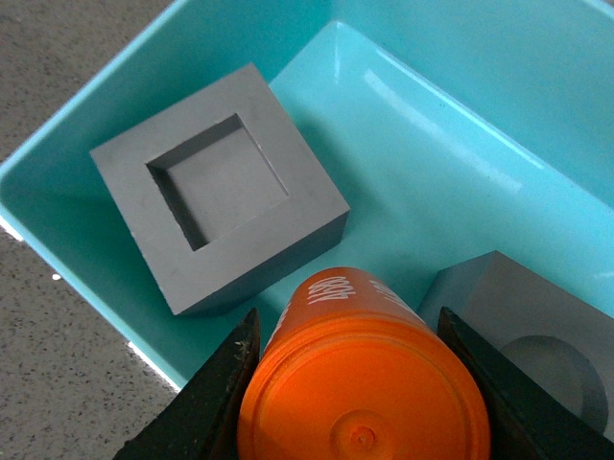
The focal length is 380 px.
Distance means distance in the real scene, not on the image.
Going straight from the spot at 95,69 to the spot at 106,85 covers 15 centimetres.
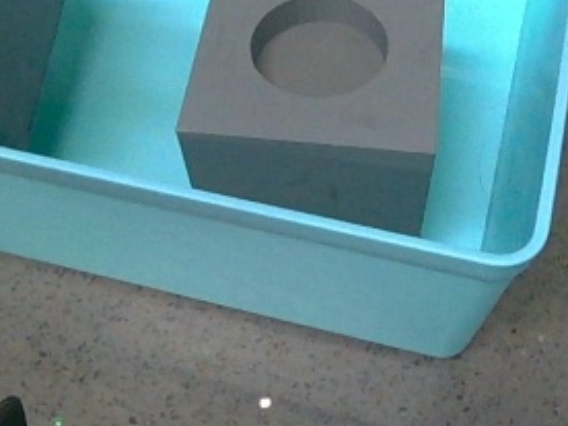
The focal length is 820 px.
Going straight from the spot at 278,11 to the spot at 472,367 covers 16 centimetres.
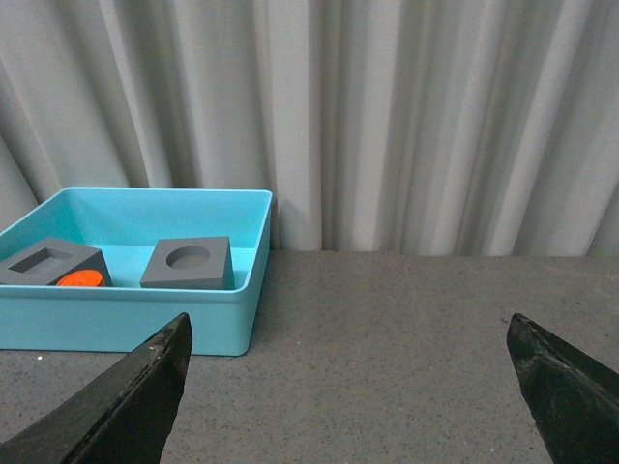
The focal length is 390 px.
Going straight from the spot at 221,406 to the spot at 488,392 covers 27 centimetres.
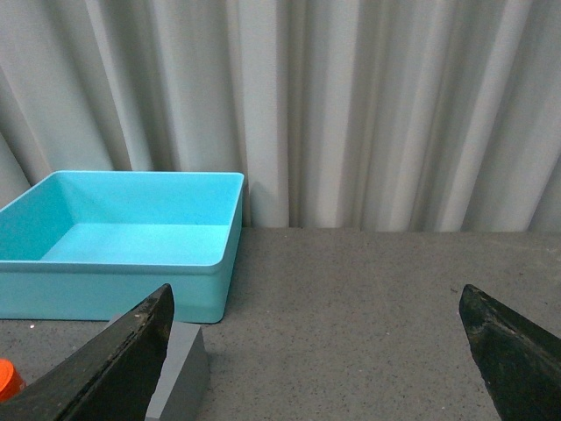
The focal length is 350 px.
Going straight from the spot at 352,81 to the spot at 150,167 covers 36 centimetres.
